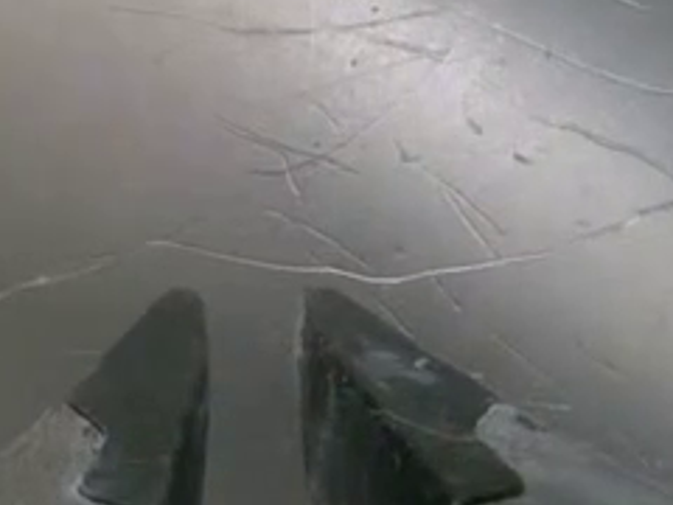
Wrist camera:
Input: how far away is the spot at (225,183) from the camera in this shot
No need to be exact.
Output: 9in or so.
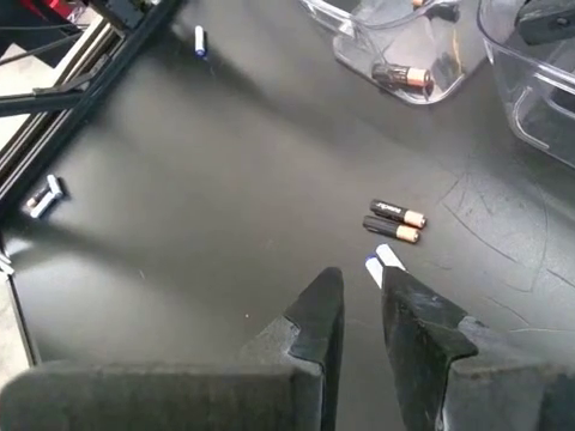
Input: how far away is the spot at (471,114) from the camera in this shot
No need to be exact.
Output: 12in or so.
